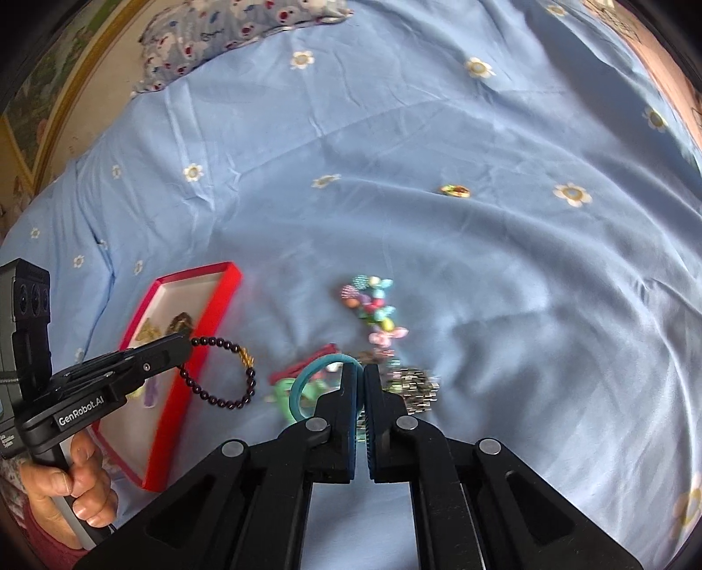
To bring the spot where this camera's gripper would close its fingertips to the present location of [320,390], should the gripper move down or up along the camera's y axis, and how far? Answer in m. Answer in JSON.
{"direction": "down", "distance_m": 0.028}

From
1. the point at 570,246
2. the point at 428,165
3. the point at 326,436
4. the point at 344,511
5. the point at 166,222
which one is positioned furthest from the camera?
the point at 166,222

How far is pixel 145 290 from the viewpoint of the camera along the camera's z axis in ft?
1.549

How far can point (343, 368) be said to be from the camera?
0.378ft

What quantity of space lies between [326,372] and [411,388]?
65mm

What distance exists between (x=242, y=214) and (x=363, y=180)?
0.232 meters

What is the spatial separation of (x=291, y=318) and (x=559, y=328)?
8.62 inches

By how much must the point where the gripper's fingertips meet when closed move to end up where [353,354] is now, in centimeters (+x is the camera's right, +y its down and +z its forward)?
(-0.3, 0.3, 6.5)

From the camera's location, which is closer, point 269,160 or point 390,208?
point 390,208

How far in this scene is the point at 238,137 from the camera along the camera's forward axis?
0.438m

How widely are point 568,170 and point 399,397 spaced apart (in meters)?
0.347

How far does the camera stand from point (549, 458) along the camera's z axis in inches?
3.64

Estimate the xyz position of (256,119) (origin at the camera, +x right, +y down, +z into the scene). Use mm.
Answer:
(-199, -361, 421)

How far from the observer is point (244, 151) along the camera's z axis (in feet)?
1.472

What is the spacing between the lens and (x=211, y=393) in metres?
0.217

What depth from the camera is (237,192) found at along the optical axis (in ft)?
1.544

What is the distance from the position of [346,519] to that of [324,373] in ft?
0.348

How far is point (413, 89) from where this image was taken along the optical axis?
0.339 meters

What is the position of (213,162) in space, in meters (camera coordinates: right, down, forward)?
(-0.304, -0.293, 0.457)

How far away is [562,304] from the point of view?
0.149m

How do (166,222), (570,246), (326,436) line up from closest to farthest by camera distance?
(326,436) < (570,246) < (166,222)

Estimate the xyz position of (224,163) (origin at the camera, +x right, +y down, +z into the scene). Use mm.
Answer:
(-274, -285, 459)

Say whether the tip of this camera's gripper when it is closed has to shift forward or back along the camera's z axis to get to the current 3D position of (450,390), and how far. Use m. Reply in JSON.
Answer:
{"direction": "forward", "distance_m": 0.021}

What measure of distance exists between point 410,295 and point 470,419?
0.104 meters

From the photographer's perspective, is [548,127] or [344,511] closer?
[344,511]

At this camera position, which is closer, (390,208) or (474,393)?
(474,393)

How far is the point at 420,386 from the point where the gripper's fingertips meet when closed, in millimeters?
52
